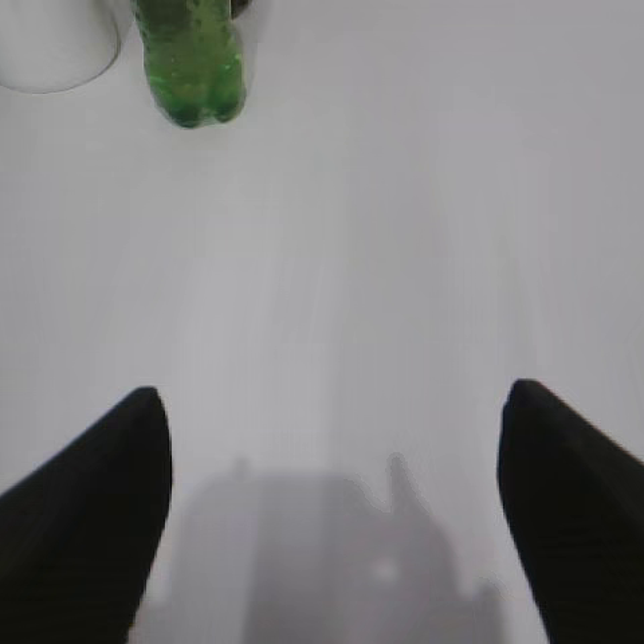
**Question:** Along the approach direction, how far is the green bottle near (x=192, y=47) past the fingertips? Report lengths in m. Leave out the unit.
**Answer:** 0.290

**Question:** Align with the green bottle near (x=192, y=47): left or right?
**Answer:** left

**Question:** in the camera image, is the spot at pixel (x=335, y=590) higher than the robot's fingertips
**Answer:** no

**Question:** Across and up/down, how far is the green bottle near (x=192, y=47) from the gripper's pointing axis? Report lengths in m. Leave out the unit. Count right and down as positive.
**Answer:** -0.075, -0.048

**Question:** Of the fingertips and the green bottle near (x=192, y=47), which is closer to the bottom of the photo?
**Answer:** the fingertips

